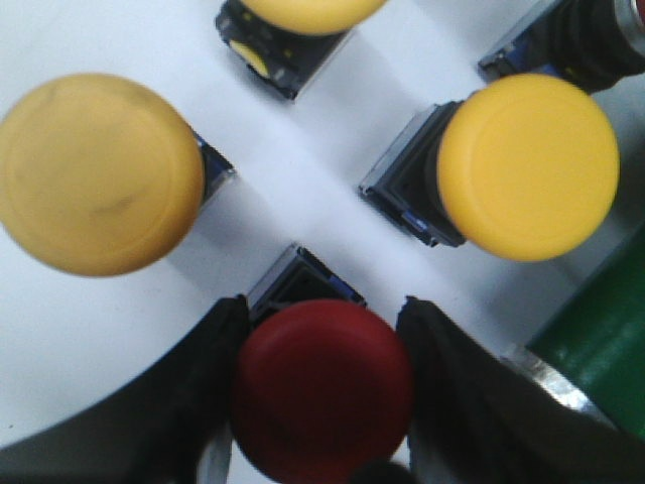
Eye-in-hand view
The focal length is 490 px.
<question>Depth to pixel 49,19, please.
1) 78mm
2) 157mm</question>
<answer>2</answer>
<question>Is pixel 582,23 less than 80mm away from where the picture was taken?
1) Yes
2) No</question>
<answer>2</answer>
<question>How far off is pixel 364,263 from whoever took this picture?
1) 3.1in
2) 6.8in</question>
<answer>2</answer>
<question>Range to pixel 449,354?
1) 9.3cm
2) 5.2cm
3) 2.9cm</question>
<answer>1</answer>
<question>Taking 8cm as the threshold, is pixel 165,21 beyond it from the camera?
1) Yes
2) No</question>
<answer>1</answer>
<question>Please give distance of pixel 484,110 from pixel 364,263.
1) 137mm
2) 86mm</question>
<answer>2</answer>
